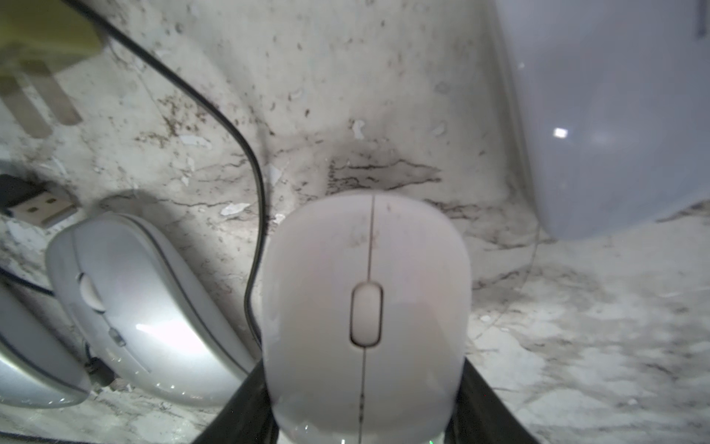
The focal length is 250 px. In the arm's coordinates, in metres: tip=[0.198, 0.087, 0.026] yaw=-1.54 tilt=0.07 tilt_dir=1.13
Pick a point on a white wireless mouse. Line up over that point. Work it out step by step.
White wireless mouse: pixel (141, 309)
Where the gripper would land: (361, 314)
Error right in the picture ≈ -0.085 m
Error up in the picture ≈ 0.017 m
Picture right, in the arm's axes = (cos(yaw), sin(yaw)) = (cos(-1.54), sin(-1.54)) = (0.031, -1.000)
Picture up, in the arm's axes = (-sin(yaw), cos(yaw)) = (1.000, 0.031)
Move = error right · picture right + error up · picture up = -0.085 · (0.031, -1.000) + 0.017 · (1.000, 0.031) = (0.014, 0.086) m
Target = tip + move = (0.198, 0.087) + (0.014, 0.086) = (0.212, 0.173) m
Distance to move = √(0.014² + 0.086²) = 0.087 m
Lined up already (within 0.02 m)? 0.087 ≥ 0.02, so no
